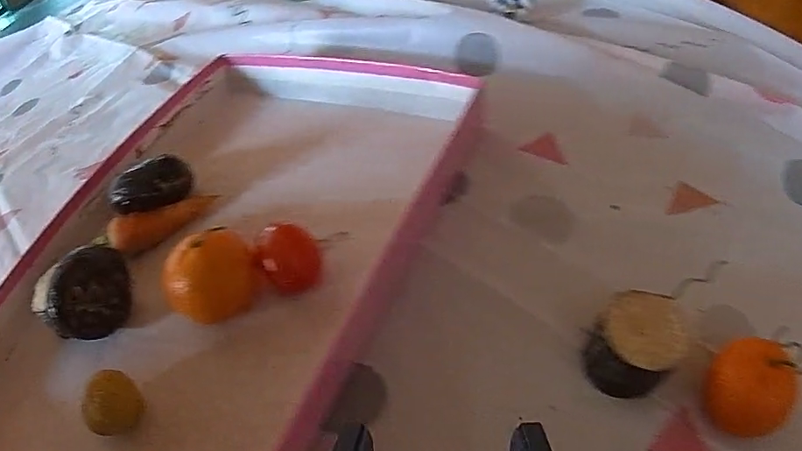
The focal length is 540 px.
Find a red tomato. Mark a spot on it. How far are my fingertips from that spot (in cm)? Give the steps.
Where the fingertips would meet: pixel (444, 442), depth ≈ 12.9 cm
Red tomato: pixel (288, 257), depth ≈ 21.3 cm
Ahead = object depth − fingertip depth = 21.3 − 12.9 = 8.4 cm
Right of the fingertips ≈ -6.3 cm
Down from the fingertips ≈ -5.1 cm
Distance = √(ahead² + right² + down²) = √(8.4² + (-6.3)² + (-5.1)²) = 11.7 cm
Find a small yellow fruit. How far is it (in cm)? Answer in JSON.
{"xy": [111, 401], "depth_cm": 17.8}
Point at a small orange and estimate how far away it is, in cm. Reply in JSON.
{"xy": [750, 385], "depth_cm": 17.1}
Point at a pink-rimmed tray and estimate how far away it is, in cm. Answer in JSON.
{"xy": [398, 244], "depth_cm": 21.4}
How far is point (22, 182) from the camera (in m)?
0.31
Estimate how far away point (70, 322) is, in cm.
19.5
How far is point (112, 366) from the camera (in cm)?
21.2
